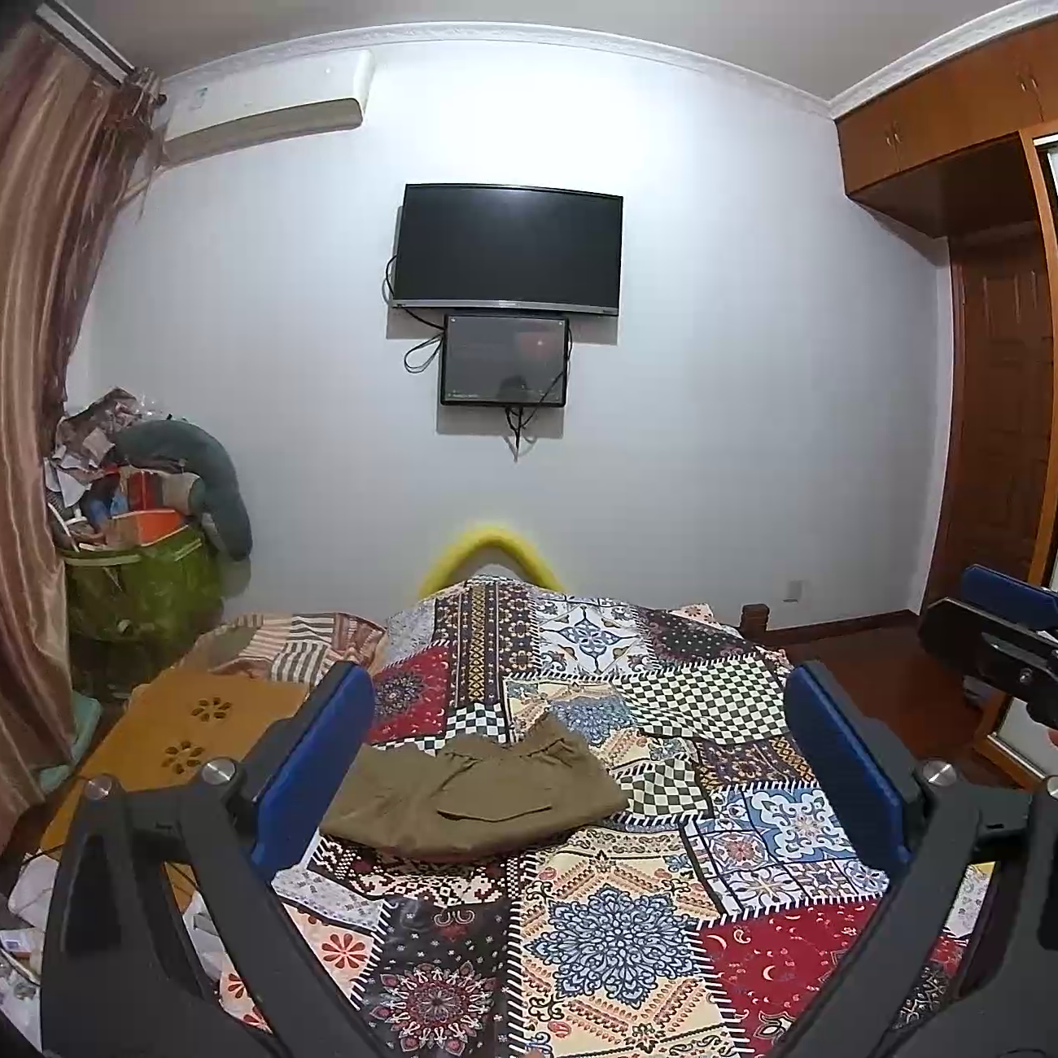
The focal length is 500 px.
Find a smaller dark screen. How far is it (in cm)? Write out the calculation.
Position in the image: (504, 360)
Endpoints: (440, 361), (567, 366)
Span in pixels = sqrt((567 - 440)**2 + (366 - 361)**2) = 127 px
Actual span ~ 39.6 cm
Distance = focal length * actual span / span in pixels = 500 * 39.6 / 127 = 155.9 cm
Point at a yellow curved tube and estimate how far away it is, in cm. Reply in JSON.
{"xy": [492, 539], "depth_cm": 164.9}
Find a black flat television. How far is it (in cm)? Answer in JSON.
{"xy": [507, 249], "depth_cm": 139.0}
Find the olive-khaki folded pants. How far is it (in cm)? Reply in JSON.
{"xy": [470, 793], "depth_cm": 46.1}
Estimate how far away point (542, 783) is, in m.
0.483
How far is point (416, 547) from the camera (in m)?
1.632
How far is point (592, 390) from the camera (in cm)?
163.0
